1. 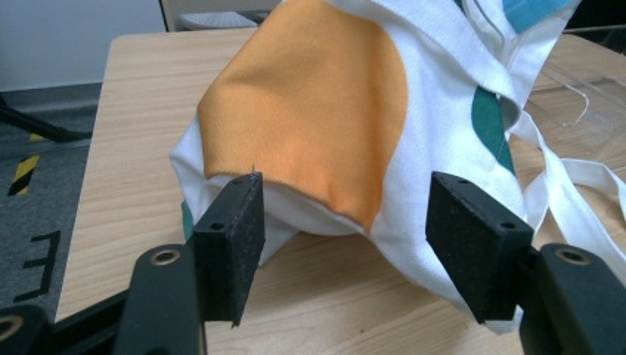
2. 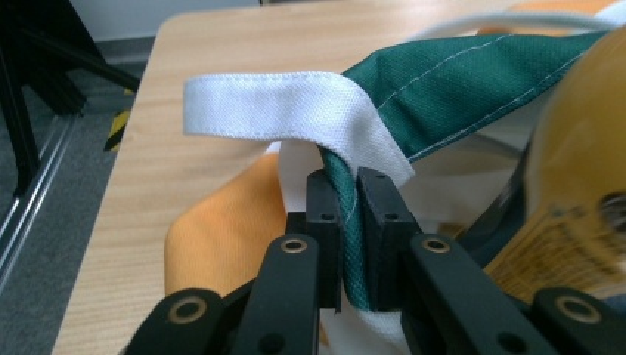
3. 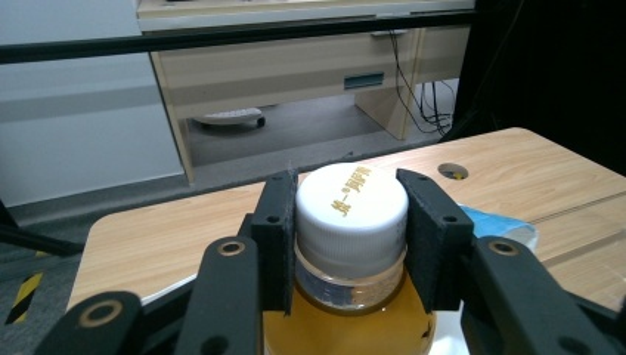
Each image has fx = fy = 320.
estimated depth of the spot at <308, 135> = 1.884 m
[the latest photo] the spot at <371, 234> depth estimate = 0.074 m
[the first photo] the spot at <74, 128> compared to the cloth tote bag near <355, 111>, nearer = the cloth tote bag near <355, 111>
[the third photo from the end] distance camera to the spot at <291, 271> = 0.217 m
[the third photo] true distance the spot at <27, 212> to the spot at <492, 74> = 2.031 m
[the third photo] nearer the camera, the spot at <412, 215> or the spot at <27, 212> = the spot at <412, 215>
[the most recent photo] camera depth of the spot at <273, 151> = 1.740 m
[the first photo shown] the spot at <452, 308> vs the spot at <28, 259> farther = the spot at <28, 259>
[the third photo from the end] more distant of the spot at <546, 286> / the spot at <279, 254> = the spot at <279, 254>
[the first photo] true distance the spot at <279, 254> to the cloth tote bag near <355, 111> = 0.115 m
